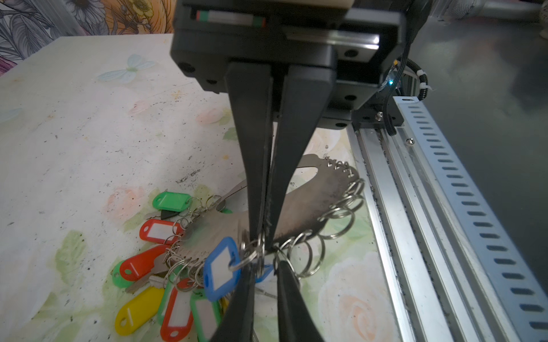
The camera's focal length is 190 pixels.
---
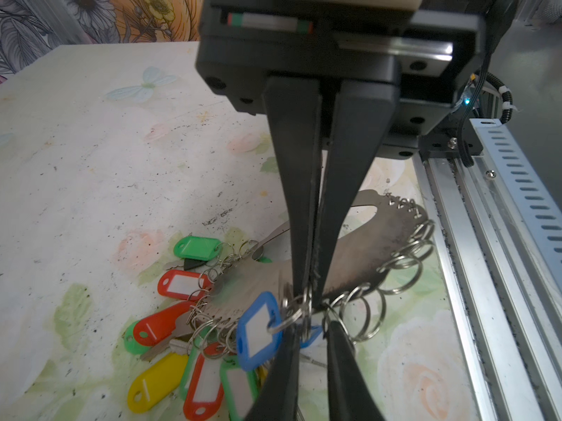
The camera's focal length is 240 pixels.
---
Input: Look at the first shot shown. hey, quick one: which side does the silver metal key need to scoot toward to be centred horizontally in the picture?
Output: right
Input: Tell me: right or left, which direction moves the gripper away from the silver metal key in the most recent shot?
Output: right
